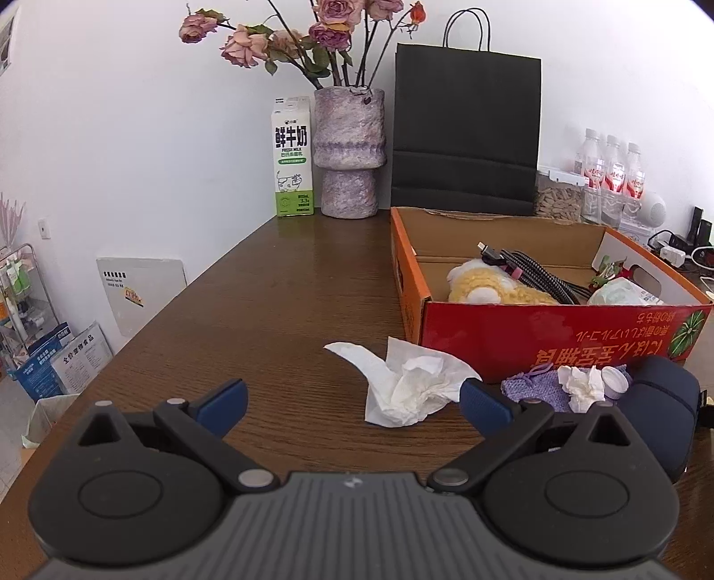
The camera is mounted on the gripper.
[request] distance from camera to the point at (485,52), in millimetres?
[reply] About 413 millimetres.
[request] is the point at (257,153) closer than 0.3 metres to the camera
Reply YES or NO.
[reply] NO.
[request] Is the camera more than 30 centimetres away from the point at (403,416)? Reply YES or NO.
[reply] NO.
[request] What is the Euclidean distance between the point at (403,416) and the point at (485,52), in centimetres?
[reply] About 57 centimetres.
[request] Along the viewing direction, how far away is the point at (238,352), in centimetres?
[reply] About 26 centimetres.
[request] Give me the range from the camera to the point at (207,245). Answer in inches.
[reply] About 32 inches.
